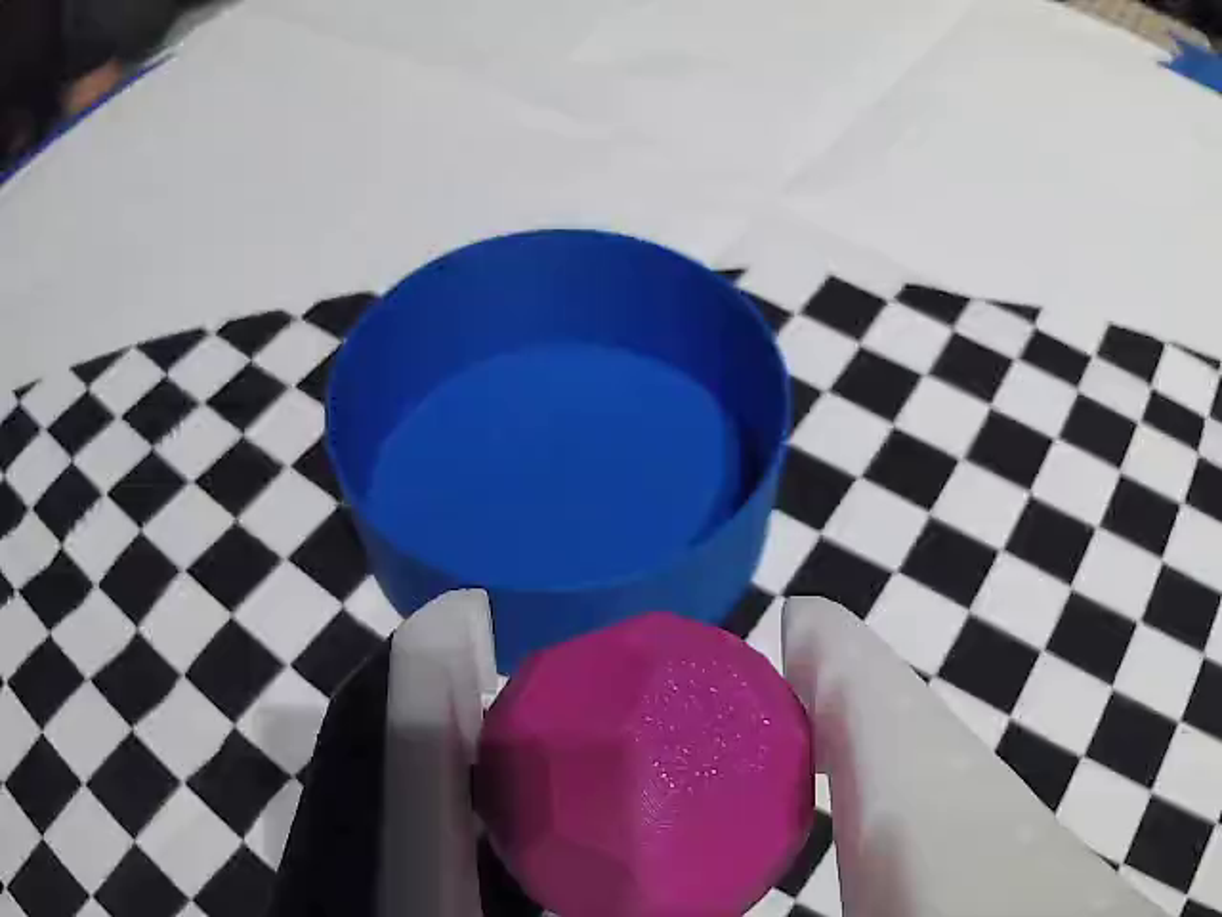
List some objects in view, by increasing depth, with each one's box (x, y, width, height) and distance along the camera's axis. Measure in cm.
1. black white checkered sheet: [0, 279, 1222, 638], 25.2 cm
2. blue round container: [327, 231, 462, 441], 26.6 cm

